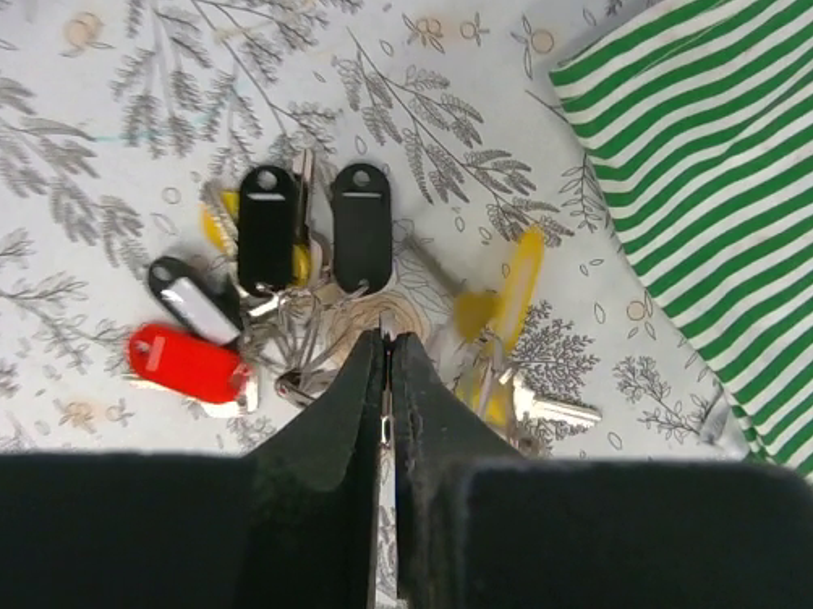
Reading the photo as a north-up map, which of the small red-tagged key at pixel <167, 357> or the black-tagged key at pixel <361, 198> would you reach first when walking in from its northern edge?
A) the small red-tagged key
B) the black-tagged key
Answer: B)
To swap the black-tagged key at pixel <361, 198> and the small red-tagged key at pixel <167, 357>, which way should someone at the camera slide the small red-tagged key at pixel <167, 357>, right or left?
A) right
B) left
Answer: A)
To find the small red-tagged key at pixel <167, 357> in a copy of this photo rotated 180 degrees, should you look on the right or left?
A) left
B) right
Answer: B)
